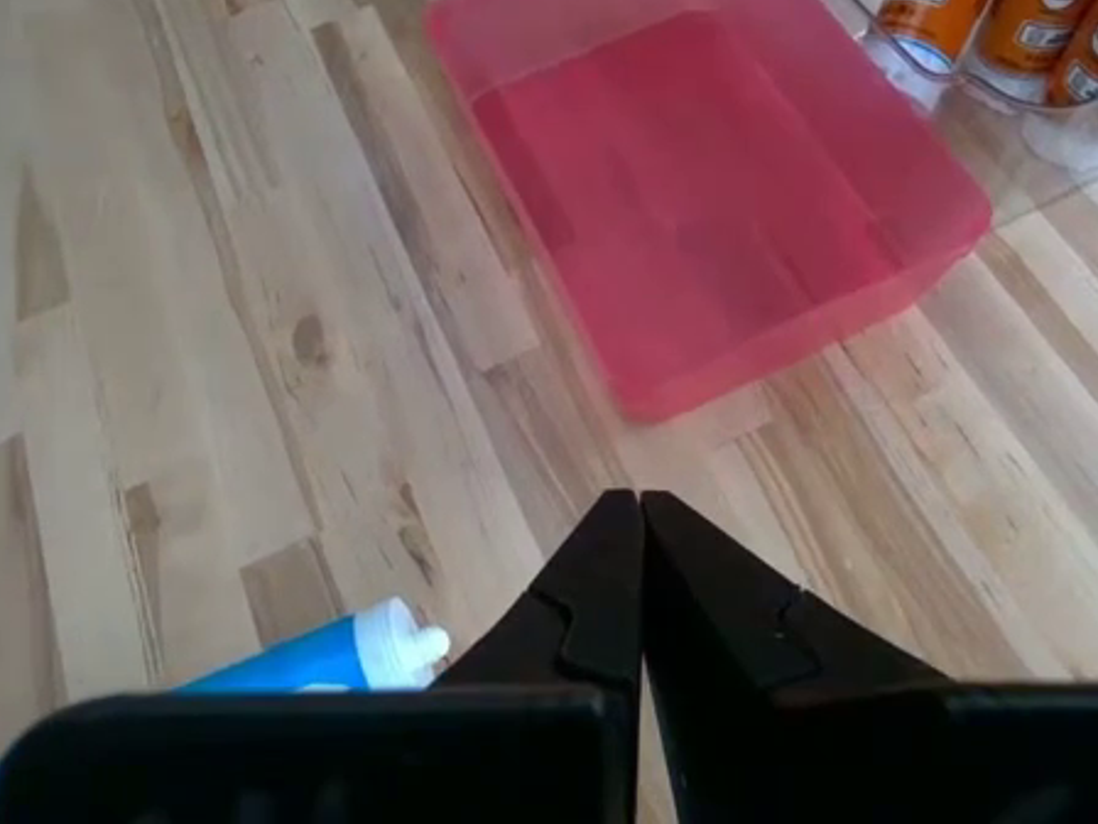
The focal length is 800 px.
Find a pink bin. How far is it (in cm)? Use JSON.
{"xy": [746, 199], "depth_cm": 43.7}
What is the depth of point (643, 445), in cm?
38.5
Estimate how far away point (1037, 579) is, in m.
0.348
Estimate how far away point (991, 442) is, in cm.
37.3
